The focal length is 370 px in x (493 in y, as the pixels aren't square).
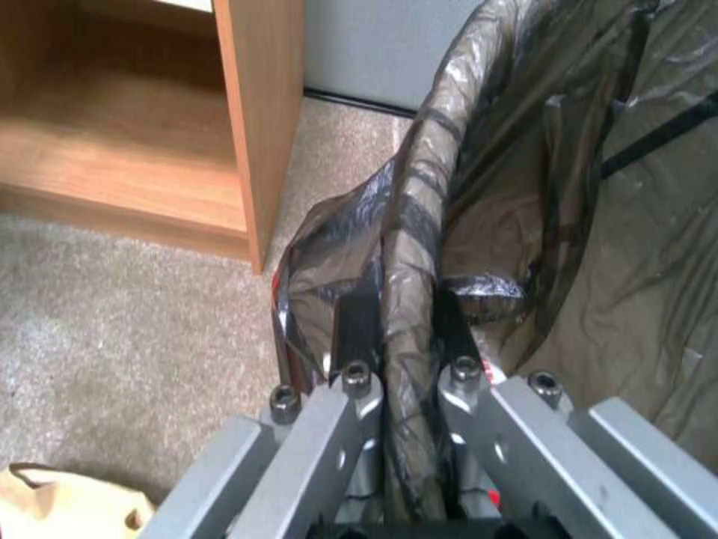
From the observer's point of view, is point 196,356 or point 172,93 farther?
point 172,93

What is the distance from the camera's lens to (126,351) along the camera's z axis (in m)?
0.455

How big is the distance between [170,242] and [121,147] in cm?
11.4

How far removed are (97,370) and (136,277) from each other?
0.338 feet

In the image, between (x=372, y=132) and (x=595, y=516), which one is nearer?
(x=595, y=516)

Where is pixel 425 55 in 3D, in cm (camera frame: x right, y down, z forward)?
(11.3, -27.5, 62.3)

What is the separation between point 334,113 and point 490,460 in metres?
0.652

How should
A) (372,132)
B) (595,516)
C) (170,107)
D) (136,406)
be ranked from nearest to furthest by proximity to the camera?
1. (595,516)
2. (136,406)
3. (170,107)
4. (372,132)

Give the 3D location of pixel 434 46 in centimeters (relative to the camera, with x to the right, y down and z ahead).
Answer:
(12.5, -28.1, 61.2)

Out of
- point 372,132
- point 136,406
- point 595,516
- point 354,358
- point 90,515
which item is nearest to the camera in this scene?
point 595,516

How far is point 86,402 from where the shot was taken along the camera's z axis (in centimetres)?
42.5

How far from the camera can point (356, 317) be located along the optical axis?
0.123 m

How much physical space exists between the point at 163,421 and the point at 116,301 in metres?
0.146

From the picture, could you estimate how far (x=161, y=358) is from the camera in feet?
1.501

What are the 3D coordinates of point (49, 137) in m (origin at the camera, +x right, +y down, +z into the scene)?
(-0.415, -0.136, 0.491)

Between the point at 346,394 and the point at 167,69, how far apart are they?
62.4 centimetres

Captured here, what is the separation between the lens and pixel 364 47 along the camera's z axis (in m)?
0.625

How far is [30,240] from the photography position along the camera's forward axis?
50.0cm

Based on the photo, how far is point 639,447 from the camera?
0.241ft

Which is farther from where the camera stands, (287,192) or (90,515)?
(287,192)

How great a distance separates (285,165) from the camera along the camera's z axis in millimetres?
592

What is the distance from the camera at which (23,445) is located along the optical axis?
399 millimetres

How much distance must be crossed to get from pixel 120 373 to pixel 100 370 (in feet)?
0.076
